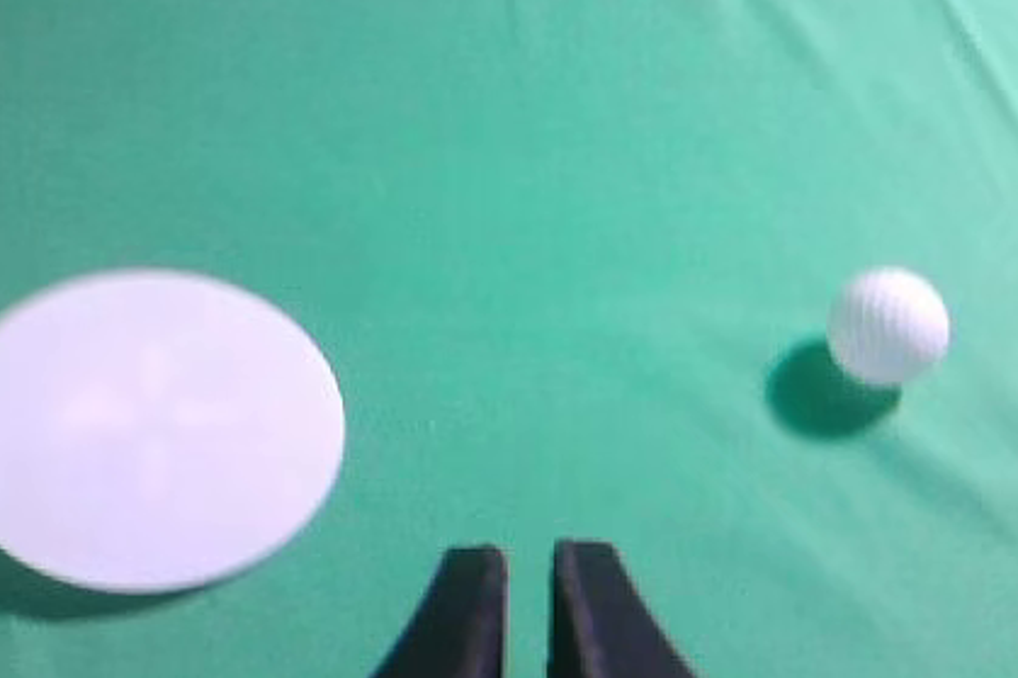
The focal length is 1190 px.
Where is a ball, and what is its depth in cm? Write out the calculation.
Position in the image: (890, 326)
Edge pixels: (829, 326), (948, 326)
Apparent size = 948 - 829 = 119 px
Actual size ≈ 3.9 cm
Depth = focal length × actual size / apparent size = 1190 × 3.9 / 119 = 39.0 cm
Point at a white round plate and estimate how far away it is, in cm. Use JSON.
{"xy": [139, 424], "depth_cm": 37.4}
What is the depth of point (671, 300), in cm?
44.7
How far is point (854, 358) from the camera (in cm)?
40.8
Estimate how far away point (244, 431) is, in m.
0.380
